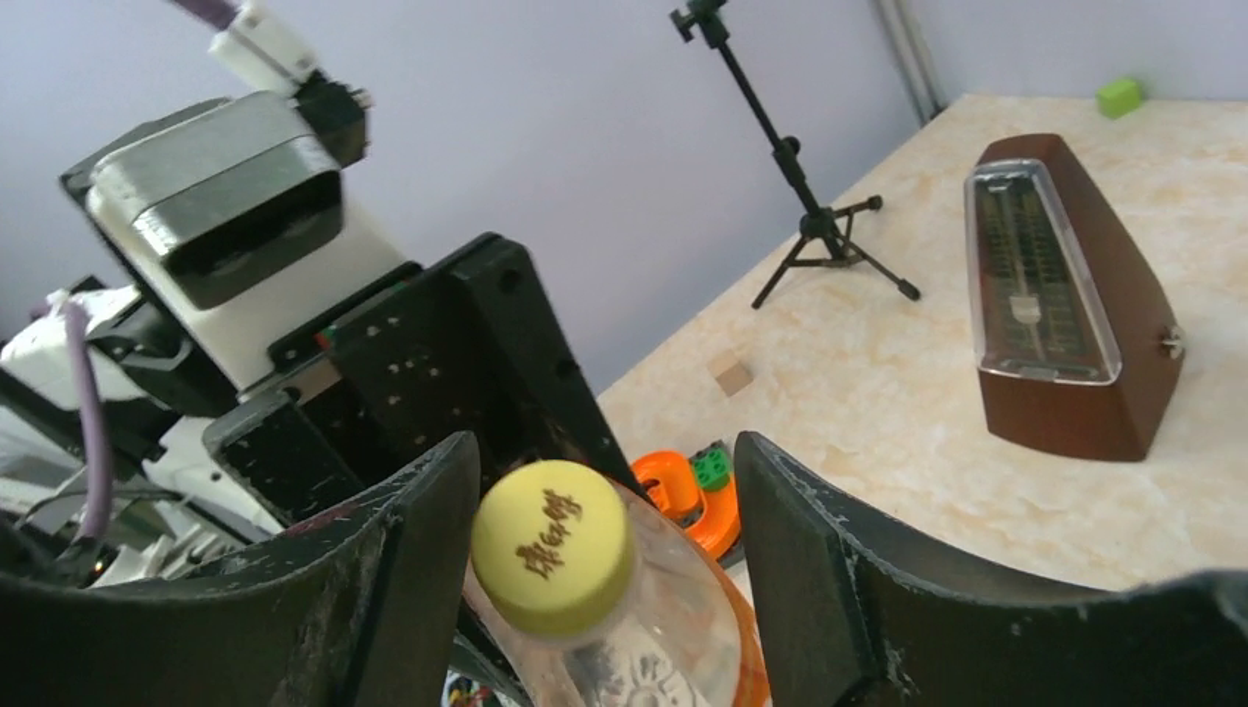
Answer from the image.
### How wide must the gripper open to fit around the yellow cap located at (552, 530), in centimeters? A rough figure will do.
3 cm

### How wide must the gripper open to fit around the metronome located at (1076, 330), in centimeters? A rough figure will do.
11 cm

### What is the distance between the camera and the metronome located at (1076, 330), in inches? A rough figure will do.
14 in

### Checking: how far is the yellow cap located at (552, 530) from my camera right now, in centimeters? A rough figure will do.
11 cm

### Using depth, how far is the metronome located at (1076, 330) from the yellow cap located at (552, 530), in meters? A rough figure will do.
0.37 m

